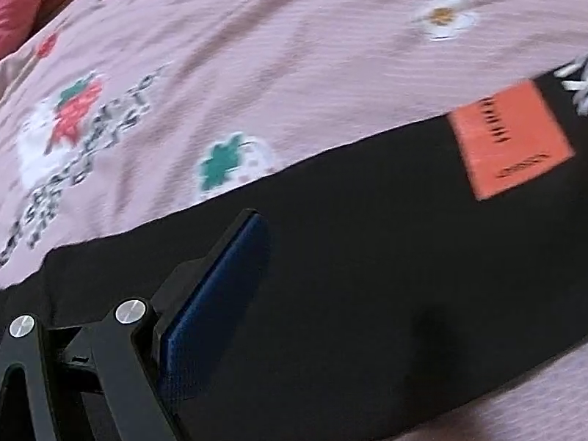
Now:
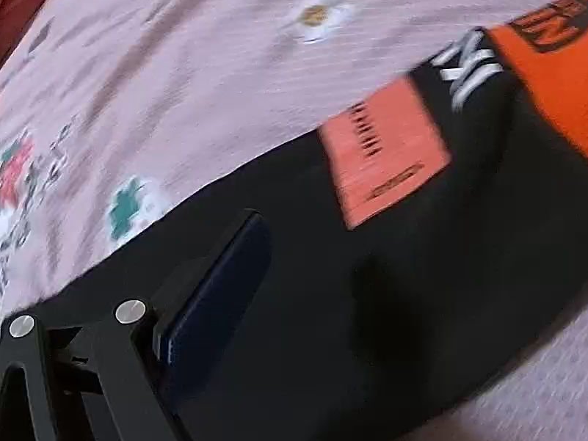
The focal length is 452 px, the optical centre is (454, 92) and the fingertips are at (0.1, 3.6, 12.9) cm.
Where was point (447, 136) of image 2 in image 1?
[570, 134]
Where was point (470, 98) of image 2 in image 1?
out of view
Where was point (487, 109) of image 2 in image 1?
out of view
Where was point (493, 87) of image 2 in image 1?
out of view
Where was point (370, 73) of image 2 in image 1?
[495, 74]
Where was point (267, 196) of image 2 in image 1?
[393, 165]
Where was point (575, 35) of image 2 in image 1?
out of view
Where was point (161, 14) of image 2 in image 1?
out of view
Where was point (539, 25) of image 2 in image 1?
out of view
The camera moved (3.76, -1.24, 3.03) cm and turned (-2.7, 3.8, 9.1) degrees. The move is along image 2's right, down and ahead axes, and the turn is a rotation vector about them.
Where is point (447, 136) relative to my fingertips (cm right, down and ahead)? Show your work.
Match in image 1: (570, 134)
Lens distortion: small
Without the rotation = (570, 134) rotated by (2.7, -3.8, -9.1) degrees = (542, 96)
Shift in x = 542 - 447 = 95 px
Pixels from centre = 542 - 454 = 88 px
Depth = (focal length * move right - pixels from centre * move ahead) / shift = (452 * 3.76 - 88 * 3.03) / 95 = (1699.52 - 266.64) / 95 = 1432.88 / 95 = 15.1 cm
Right of the camera = (x - centre x) * depth / focal length = (447 - 454) * 15.1 / 452 = -0.2 cm
Down from the camera = (y - centre y) * depth / focal length = (136 - 92) * 15.1 / 452 = 1.5 cm
Offset = (right, down, depth) - fingertips = (-0.2, 1.5, 15.1) - (0.1, 3.6, 12.9) = (-0.3, -2.1, 2.2) cm
Between the fingers? no
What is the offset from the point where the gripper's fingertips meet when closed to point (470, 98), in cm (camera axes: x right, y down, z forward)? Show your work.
Match in image 1: out of view, so can't triangulate
Depth: about 14.4 cm
Right of the camera = (x - centre x) * depth / focal length = (470 - 454) * 14.4 / 452 = 0.5 cm
Down from the camera = (y - centre y) * depth / focal length = (98 - 92) * 14.4 / 452 = 0.2 cm
Offset = (right, down, depth) - fingertips = (0.5, 0.2, 14.4) - (0.1, 3.6, 12.9) = (0.4, -3.4, 1.5) cm
Between the fingers? no
